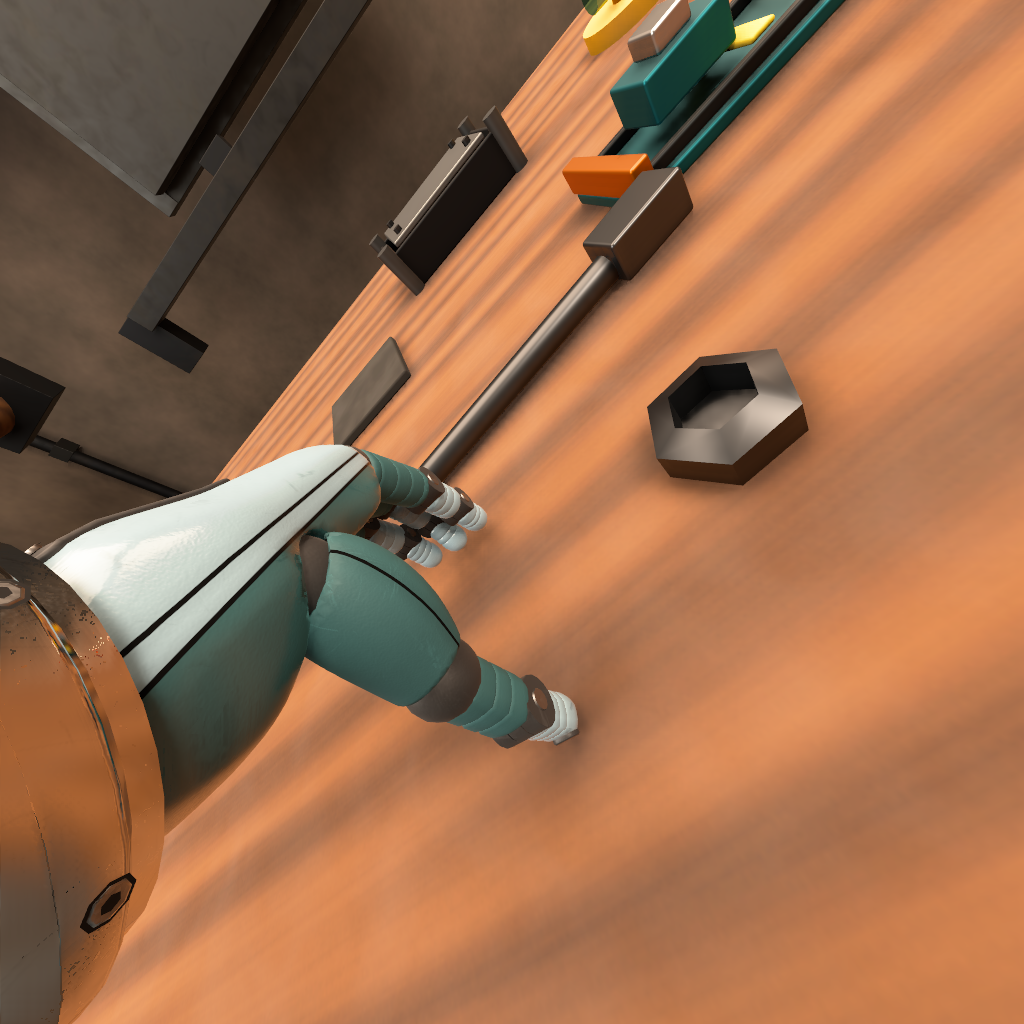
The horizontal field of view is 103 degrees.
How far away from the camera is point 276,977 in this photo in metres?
0.157

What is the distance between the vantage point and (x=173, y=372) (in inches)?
89.26

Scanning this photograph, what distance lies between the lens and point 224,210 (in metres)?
1.240

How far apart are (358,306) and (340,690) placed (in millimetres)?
584

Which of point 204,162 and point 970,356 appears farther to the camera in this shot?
point 204,162

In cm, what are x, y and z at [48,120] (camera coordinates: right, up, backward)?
(-139.1, 117.5, -120.8)

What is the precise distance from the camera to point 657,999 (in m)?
0.089

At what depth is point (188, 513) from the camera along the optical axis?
63 mm

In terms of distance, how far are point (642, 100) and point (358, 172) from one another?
2492mm

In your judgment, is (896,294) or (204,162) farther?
(204,162)

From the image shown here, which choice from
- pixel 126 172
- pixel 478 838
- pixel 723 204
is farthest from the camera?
pixel 126 172

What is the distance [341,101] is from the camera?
186.2 cm

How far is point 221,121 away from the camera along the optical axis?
1.331 meters

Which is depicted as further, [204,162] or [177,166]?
[177,166]

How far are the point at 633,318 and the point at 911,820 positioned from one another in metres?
0.193

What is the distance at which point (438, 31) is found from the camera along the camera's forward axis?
1.834 m

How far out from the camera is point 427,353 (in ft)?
1.132

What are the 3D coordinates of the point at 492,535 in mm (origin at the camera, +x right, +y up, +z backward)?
(-9, -11, -190)

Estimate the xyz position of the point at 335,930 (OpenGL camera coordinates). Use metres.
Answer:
(-0.066, -0.155, -0.149)

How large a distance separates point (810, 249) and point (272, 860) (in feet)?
1.128

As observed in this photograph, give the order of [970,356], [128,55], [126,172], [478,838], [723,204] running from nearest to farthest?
[970,356] → [478,838] → [723,204] → [128,55] → [126,172]

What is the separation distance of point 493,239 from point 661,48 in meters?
0.185

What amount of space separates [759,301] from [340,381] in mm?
455
